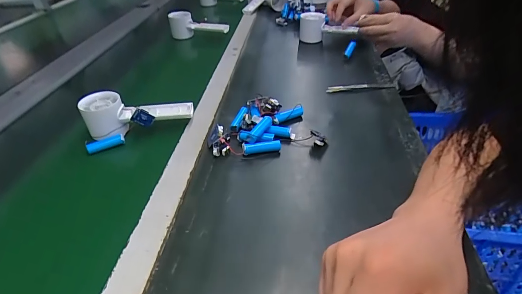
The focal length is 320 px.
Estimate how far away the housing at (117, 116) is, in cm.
47.4
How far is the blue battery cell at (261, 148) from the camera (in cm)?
43.1
